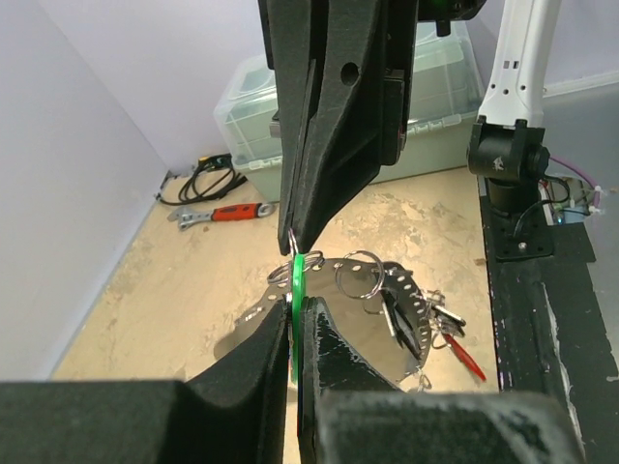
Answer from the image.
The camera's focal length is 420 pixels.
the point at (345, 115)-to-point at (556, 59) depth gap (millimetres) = 523
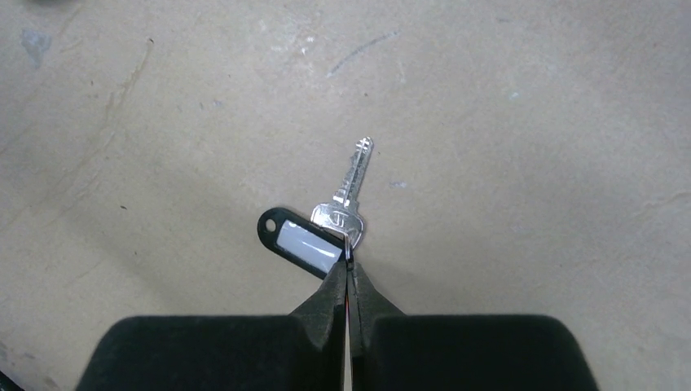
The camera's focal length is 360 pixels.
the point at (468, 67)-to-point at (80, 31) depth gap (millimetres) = 23
